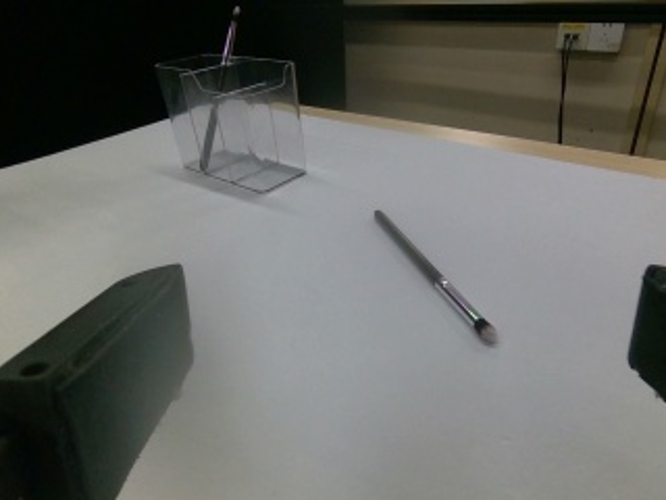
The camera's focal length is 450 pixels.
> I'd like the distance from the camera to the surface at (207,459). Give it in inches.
I'd say 7.4 inches.
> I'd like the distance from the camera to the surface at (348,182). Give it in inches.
I'd say 16.0 inches.
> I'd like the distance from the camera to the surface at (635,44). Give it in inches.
I'd say 46.3 inches.
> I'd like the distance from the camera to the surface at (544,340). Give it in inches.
I'd say 8.6 inches.
